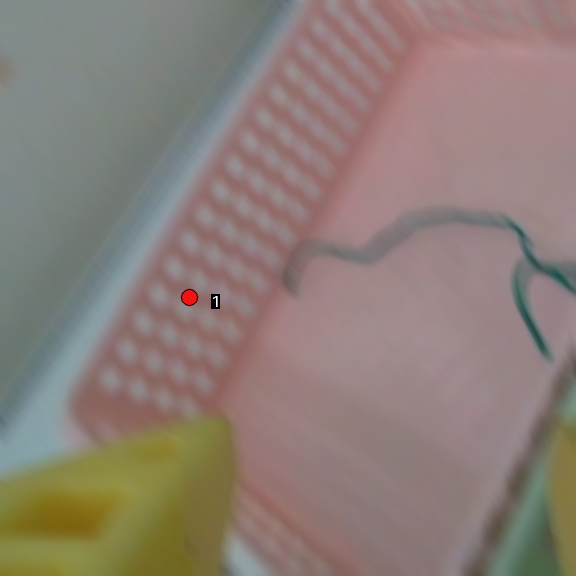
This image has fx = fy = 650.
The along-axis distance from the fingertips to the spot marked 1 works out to 20.2 centimetres.
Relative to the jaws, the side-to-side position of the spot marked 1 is 10.1 centimetres to the left.
